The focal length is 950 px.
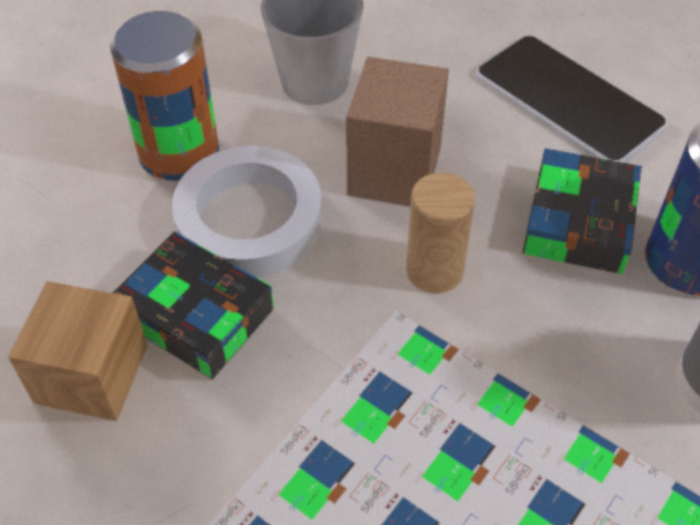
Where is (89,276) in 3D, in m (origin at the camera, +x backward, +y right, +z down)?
(-0.696, -0.193, 0.010)

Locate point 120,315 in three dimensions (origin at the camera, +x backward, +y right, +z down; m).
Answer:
(-0.602, -0.147, 0.034)

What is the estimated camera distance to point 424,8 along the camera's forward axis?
34.70 inches

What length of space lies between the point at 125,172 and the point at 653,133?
1.397 ft

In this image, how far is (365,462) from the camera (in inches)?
23.87

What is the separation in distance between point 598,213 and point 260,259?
24.6 centimetres

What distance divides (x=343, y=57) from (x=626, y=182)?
0.242 metres

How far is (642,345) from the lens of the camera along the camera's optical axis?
2.165 feet

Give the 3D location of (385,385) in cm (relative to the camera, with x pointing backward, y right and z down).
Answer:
(-64.0, 2.4, 8.3)

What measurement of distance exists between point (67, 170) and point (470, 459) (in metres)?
0.396

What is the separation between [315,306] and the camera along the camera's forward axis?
68.0 centimetres

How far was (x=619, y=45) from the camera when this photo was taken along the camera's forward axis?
33.42 inches

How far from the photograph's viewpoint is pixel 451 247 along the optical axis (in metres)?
0.643

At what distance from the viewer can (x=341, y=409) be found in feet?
2.064

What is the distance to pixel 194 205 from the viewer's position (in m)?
0.706

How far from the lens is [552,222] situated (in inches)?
27.03

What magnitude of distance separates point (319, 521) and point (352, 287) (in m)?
0.178
